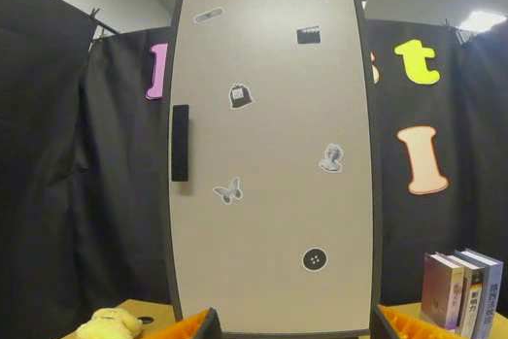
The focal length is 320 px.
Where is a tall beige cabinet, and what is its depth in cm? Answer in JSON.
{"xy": [271, 156], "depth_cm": 50.9}
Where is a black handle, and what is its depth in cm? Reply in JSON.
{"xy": [180, 143], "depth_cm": 49.4}
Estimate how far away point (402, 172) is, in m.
1.211
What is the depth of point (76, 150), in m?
1.147
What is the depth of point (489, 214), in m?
1.033
